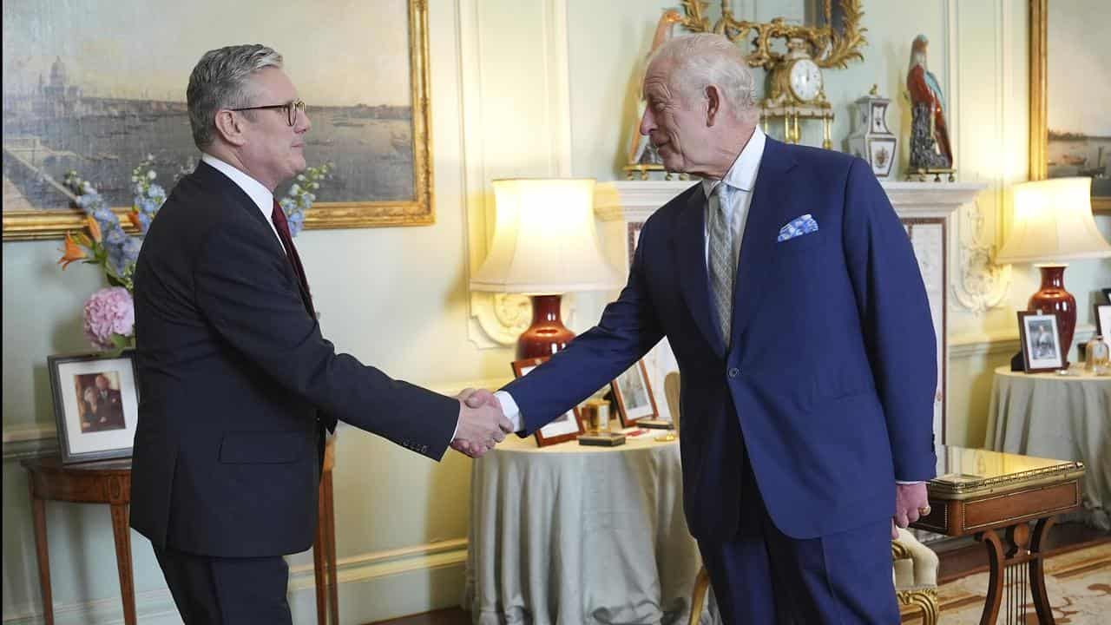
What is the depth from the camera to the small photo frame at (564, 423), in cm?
402.3
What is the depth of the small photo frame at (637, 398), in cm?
431.2
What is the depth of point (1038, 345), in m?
5.55
